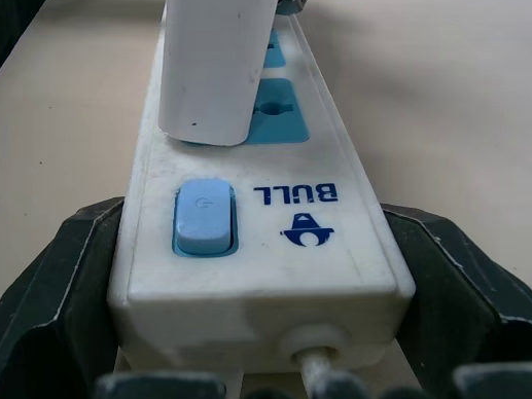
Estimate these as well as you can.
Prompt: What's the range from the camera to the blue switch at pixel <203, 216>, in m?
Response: 0.076 metres.

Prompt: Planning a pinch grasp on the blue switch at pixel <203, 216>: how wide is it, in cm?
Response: Maybe 1.0 centimetres.

